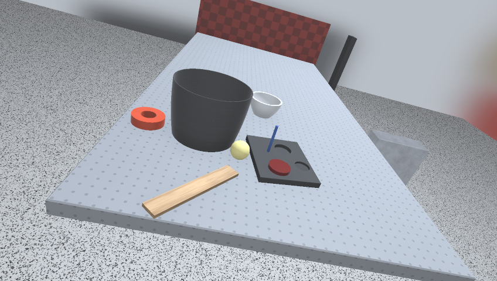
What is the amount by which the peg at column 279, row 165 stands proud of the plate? 0.3 inches
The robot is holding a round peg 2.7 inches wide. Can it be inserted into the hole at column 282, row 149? no
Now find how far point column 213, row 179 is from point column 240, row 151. 3.5 inches
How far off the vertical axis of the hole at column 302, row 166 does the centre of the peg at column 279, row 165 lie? 2.5 inches
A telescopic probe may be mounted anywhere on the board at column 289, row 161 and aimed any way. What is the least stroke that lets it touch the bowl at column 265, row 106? 4.5 inches
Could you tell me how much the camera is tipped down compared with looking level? 29°
